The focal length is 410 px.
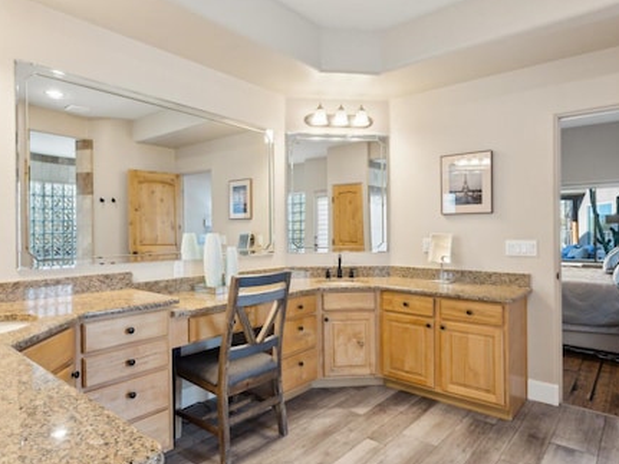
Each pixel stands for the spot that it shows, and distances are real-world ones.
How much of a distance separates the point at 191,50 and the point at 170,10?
19.0 inches

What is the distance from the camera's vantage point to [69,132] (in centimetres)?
240

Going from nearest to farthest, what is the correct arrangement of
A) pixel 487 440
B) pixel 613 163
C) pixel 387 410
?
pixel 487 440 < pixel 387 410 < pixel 613 163

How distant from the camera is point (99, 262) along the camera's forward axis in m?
2.48

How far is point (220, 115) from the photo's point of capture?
3129 millimetres

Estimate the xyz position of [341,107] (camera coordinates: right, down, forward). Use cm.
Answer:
(28, -109, 366)

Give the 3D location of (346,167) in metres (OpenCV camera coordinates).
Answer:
(0.34, -0.57, 3.70)

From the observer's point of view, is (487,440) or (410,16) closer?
(487,440)

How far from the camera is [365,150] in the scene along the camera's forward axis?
373cm

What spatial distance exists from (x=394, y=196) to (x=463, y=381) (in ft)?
5.55

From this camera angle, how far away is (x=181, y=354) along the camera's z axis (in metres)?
2.84

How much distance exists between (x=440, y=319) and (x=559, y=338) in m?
0.89

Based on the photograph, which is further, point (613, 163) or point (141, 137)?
point (613, 163)

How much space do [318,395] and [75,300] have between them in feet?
5.97

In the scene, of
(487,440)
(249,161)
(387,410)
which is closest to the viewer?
(487,440)

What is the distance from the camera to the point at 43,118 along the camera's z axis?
230cm

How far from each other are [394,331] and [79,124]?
2516mm

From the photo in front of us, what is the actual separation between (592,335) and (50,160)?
183 inches

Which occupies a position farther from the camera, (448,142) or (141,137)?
(448,142)

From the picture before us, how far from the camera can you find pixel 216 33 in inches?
100

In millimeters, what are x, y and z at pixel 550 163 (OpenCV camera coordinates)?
(1738, -490, 2943)

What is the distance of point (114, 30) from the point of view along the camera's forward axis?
2549 mm

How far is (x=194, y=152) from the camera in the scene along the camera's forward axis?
2.98 metres
